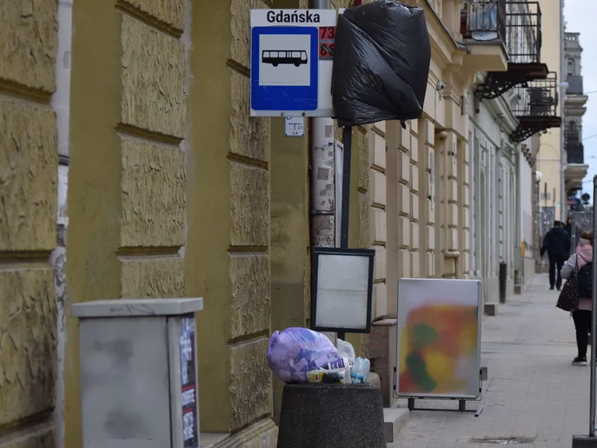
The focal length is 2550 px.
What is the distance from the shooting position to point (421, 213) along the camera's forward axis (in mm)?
35880

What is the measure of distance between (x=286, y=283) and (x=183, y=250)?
4485 mm

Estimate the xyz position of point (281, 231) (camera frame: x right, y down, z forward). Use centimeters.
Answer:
(-12, 5, 1751)

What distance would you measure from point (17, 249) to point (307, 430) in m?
5.10

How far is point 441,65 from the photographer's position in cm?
4052

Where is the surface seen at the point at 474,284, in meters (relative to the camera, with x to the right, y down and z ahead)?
(1.55, 0.54, 22.47)

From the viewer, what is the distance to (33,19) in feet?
27.1

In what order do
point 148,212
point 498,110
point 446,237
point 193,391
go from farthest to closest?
1. point 498,110
2. point 446,237
3. point 148,212
4. point 193,391

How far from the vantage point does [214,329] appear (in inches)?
540

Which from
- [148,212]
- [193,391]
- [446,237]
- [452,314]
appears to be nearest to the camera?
[193,391]

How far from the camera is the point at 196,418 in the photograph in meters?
8.41

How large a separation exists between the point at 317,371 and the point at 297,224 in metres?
4.45

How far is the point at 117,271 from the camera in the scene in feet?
34.8

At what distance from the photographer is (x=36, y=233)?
27.2 feet

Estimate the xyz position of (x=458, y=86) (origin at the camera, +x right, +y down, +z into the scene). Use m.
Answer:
(2.84, -2.44, 45.26)

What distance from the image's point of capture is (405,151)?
30.9 m

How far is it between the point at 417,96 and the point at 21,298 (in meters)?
6.43

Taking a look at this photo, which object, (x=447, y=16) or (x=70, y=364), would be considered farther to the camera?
(x=447, y=16)

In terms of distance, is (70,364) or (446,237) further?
(446,237)

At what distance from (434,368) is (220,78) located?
896cm

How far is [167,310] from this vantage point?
796cm

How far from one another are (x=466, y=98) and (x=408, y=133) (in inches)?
622
